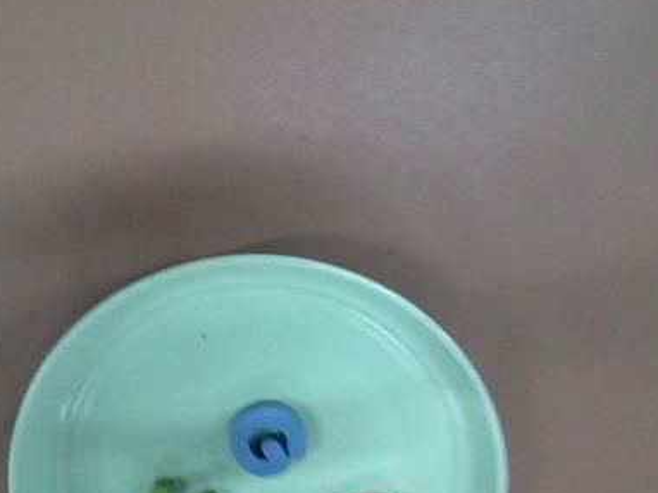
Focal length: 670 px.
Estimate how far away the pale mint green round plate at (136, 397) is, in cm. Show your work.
Physical size: about 19.7 cm
Edge pixels: (11, 478), (507, 478)
Size in pixels = 507 - 11 = 496 px
Distance = focal length * physical size / size in pixels = 670 * 19.7 / 496 = 26.6 cm
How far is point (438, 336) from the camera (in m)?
0.248
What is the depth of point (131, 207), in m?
0.259
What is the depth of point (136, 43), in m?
0.242
